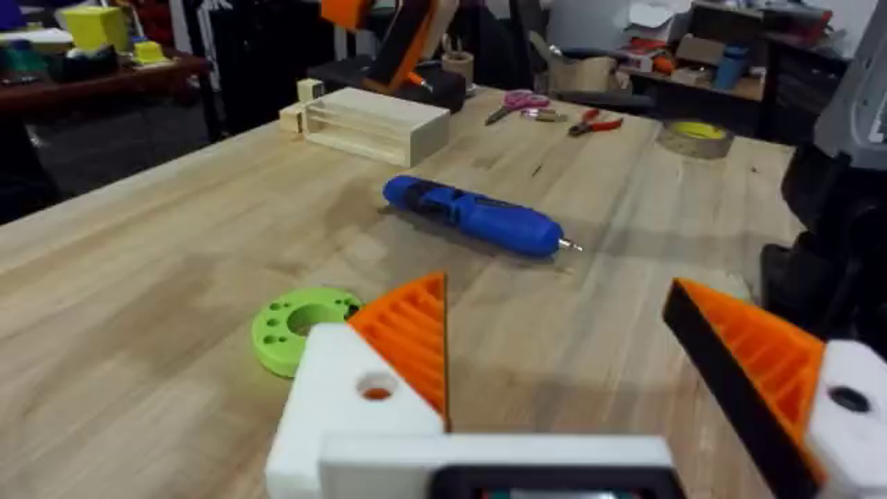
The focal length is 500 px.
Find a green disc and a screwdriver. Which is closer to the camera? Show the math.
Green disc: at (306, 307), depth ~ 40.5 cm
Screwdriver: at (494, 221), depth ~ 50.5 cm
Compare the depths: 40.5 < 50.5
Closer: green disc
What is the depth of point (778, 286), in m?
0.45
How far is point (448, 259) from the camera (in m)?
0.50
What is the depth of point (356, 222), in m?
0.56
